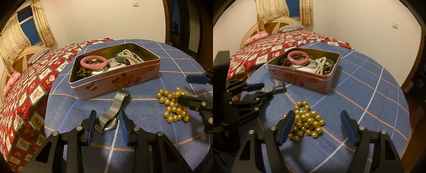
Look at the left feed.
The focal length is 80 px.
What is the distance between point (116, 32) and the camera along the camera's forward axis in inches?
49.71

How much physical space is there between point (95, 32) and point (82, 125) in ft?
6.00

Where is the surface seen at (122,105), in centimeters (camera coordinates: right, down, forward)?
(2.6, 3.0, 12.9)

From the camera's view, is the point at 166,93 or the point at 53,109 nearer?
the point at 166,93

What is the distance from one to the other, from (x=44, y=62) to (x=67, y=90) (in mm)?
733

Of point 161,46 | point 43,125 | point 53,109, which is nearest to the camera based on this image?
point 53,109

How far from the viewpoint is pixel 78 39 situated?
5.932 feet

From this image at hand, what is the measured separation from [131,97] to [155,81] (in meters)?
0.07

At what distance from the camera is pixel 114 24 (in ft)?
3.76

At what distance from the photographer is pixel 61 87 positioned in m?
0.21

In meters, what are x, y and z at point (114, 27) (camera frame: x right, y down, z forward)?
(0.143, -1.077, 1.207)

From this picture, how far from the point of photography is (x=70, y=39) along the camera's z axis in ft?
6.27

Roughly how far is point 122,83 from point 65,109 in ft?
0.42

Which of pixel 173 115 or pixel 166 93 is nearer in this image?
pixel 173 115

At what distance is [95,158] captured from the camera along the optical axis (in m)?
0.07

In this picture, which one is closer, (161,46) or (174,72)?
(174,72)

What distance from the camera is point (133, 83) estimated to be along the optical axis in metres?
0.17

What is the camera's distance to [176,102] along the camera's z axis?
104 mm

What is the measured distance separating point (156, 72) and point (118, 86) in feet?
0.31

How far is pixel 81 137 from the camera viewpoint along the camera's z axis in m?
0.06

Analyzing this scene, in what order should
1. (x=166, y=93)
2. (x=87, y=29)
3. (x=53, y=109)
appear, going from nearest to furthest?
(x=166, y=93)
(x=53, y=109)
(x=87, y=29)

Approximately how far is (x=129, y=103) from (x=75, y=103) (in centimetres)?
10.6

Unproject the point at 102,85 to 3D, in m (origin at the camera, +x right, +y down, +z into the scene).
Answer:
(-0.008, -0.001, 0.155)
